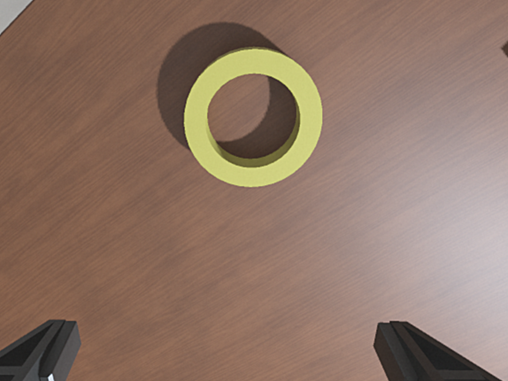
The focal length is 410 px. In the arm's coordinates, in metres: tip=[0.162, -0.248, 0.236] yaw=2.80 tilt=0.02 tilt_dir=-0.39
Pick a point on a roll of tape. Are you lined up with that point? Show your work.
Roll of tape: pixel (271, 162)
Spot straight below the gripper: (232, 91)
Error right in the picture ~ 0.033 m
Error up in the picture ~ -0.054 m
Picture right, in the arm's axes = (cos(yaw), sin(yaw)) = (cos(2.80), sin(2.80)) = (-0.942, 0.335)
Picture up, in the arm's axes = (-sin(yaw), cos(yaw)) = (-0.335, -0.942)
Move = error right * picture right + error up * picture up = 0.033 * (-0.942, 0.335) + (-0.054) * (-0.335, -0.942) = (-0.013, 0.062) m
New position = tip + move = (0.162, -0.248) + (-0.013, 0.062) = (0.149, -0.186) m
Length of the move = sqrt((-0.013)**2 + 0.062**2) = 0.063 m
Lined up (within 0.02 m)? 0.063 >= 0.02, so no
